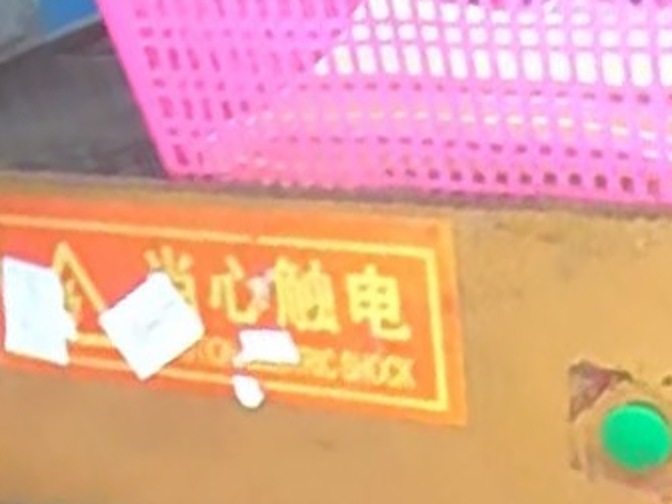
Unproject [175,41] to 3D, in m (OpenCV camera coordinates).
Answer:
(-0.095, -0.125, 0.825)

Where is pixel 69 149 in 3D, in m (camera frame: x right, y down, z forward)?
(-0.197, -0.076, 1.036)

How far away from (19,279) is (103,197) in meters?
0.094

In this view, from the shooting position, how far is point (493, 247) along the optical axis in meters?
0.764

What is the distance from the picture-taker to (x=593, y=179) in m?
0.754

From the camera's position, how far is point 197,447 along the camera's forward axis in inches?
36.20

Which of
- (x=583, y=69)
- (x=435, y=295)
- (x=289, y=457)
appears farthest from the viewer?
(x=289, y=457)

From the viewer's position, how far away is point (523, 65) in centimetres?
73.3

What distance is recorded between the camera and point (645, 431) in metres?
0.773

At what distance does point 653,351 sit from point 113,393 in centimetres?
37.2

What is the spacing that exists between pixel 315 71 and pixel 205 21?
0.069 metres

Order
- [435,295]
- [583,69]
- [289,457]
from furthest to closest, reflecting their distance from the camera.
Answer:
[289,457] → [435,295] → [583,69]

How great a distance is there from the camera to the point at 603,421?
0.780 metres

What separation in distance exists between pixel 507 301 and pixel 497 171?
0.241 ft

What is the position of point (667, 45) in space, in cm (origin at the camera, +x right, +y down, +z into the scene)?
(16.5, -10.3, 68.5)

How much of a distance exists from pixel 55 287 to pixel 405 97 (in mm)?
286

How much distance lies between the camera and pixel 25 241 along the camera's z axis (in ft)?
2.993

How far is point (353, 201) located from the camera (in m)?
0.818

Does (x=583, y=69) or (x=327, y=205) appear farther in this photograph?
(x=327, y=205)

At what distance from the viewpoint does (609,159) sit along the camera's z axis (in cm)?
73.4

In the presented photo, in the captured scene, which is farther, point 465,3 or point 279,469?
point 279,469

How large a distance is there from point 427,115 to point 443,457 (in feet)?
0.690

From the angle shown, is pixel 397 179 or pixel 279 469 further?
pixel 279 469
